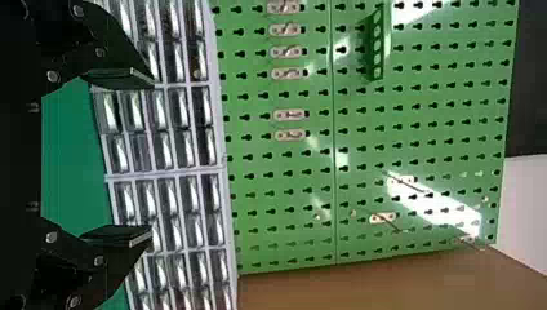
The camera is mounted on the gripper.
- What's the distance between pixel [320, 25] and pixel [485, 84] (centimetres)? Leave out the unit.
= 53.8
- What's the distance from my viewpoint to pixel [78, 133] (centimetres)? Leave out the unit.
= 50.2
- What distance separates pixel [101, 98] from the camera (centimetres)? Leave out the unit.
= 54.1
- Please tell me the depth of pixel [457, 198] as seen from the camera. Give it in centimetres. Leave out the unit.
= 88.5
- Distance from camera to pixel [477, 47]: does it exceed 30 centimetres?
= Yes.
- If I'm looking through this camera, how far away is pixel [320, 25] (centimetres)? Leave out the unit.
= 74.5
